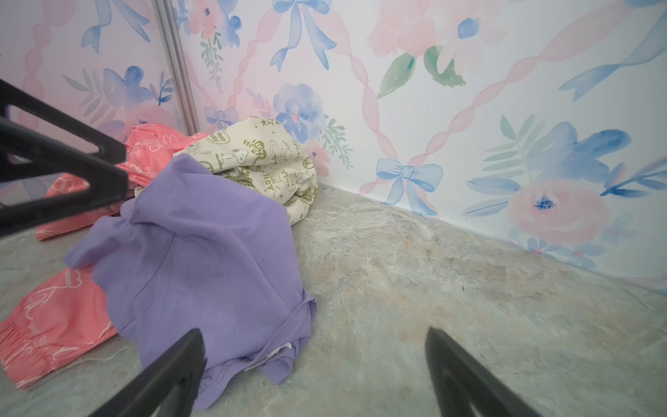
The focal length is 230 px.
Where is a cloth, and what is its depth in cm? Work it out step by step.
Location: (202, 260)
Opposite edges: (138, 195), (287, 376)
Apparent size = sqrt((287 - 138)^2 + (376 - 195)^2) = 234 px
Physical size: about 26.7 cm
Distance from the camera = focal length * physical size / apparent size = 230 * 26.7 / 234 = 26.2 cm
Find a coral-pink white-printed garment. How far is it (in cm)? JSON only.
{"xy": [54, 325], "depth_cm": 27.8}
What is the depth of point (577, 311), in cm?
35.9
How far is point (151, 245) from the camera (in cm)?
29.1
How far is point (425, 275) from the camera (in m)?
0.400
